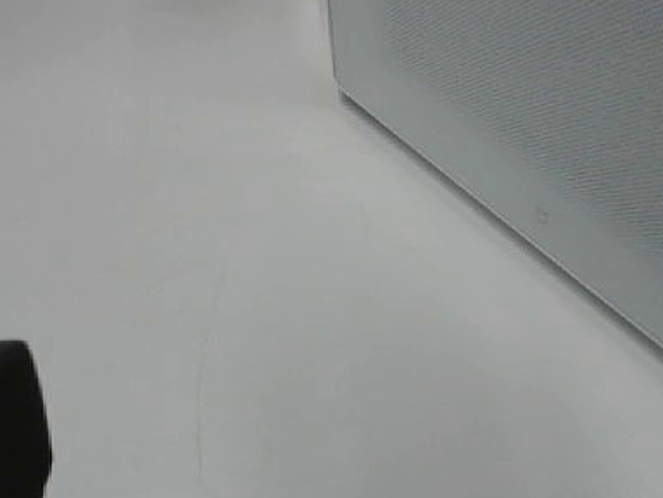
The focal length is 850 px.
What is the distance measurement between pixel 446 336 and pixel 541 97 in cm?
13.1

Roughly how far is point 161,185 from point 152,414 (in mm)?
153

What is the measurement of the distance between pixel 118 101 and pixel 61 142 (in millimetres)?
47

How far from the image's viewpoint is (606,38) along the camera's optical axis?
32.7cm

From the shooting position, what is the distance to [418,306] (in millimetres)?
447

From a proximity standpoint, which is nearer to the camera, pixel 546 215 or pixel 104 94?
pixel 546 215

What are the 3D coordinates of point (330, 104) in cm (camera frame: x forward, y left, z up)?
(55.1, 0.1, 9.4)

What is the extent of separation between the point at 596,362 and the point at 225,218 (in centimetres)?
22.1

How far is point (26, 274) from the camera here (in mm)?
483

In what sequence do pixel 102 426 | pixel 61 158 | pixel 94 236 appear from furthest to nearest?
pixel 61 158 > pixel 94 236 > pixel 102 426

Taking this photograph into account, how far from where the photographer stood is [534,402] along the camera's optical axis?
0.407 meters

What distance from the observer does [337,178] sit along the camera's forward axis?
510 mm

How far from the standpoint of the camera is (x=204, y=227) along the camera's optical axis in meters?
0.495

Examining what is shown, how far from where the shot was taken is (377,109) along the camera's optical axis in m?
0.517

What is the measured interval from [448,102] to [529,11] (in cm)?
9.7

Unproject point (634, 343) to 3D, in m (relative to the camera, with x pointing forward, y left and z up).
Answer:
(0.423, -0.152, -0.047)

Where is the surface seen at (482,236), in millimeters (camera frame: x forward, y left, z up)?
(473, -85, 7)

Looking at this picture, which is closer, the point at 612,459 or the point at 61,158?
the point at 612,459

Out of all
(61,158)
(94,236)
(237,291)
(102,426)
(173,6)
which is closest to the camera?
(102,426)

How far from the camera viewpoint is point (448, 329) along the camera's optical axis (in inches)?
17.21

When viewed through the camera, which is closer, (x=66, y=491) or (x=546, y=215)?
(x=66, y=491)

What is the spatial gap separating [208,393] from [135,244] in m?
0.109

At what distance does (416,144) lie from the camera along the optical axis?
0.501 meters
